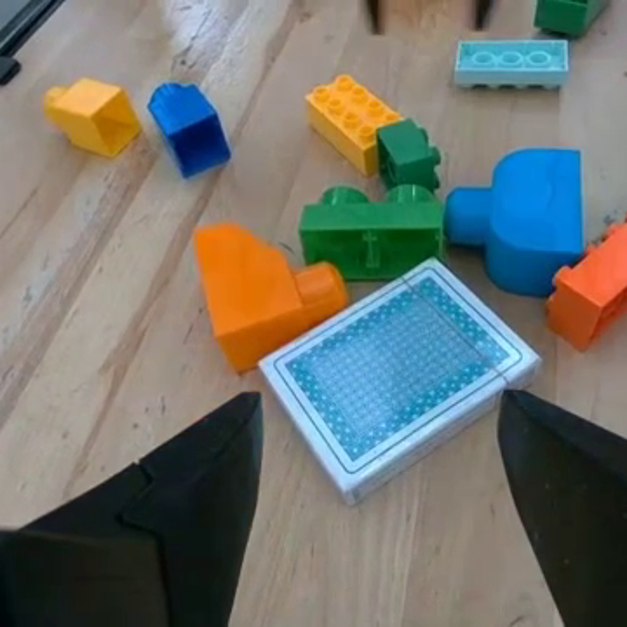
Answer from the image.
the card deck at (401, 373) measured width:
3.6 inches
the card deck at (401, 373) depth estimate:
8.6 inches
